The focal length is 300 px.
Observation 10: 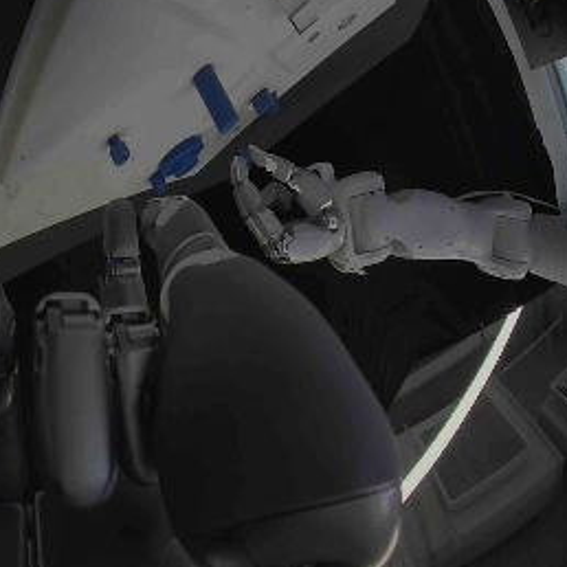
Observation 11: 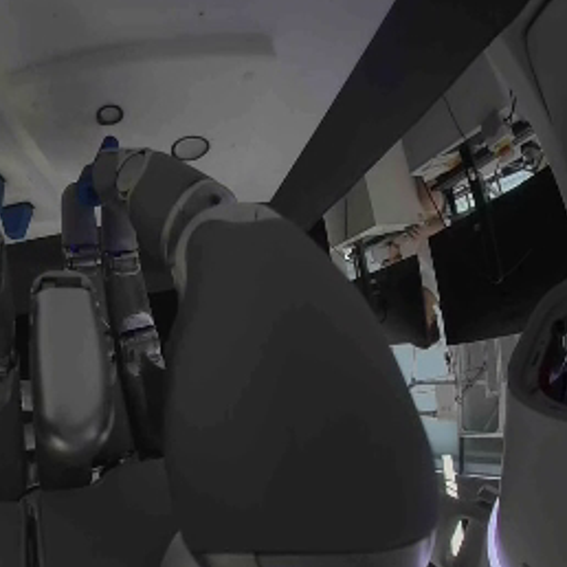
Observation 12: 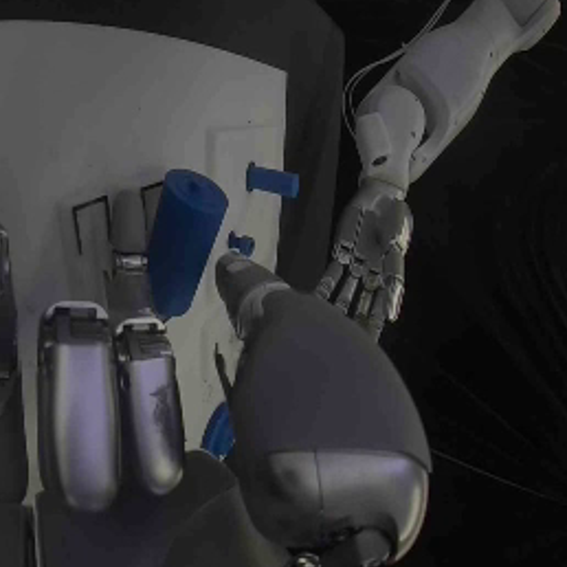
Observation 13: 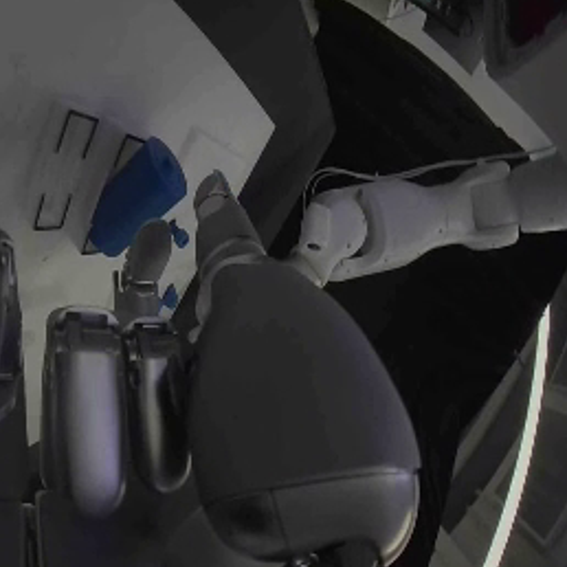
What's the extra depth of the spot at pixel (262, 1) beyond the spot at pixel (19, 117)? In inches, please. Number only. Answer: 4.4
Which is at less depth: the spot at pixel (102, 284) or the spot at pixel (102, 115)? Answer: spot at pixel (102, 115)
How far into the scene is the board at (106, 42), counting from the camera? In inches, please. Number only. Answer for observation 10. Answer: 3.6
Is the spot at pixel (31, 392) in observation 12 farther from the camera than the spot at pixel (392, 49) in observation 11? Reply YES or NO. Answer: NO
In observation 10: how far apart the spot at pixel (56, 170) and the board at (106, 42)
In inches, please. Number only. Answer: 3.2
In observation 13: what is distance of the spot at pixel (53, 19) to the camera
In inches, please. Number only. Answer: 3.0
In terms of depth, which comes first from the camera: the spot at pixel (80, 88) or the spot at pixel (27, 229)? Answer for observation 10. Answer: spot at pixel (80, 88)
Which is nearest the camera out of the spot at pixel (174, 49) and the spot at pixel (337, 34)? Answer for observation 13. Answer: spot at pixel (174, 49)
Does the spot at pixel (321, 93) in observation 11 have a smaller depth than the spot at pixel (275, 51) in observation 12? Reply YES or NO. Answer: YES
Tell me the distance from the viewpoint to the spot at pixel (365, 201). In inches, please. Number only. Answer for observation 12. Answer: 14.4
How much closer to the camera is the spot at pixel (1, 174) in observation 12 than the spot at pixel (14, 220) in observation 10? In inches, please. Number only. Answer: 3.4
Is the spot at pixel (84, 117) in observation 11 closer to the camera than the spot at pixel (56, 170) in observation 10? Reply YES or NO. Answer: YES
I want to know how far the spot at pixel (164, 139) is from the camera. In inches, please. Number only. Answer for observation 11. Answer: 5.4
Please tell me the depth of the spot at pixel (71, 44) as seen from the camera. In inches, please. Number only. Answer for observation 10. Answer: 3.0
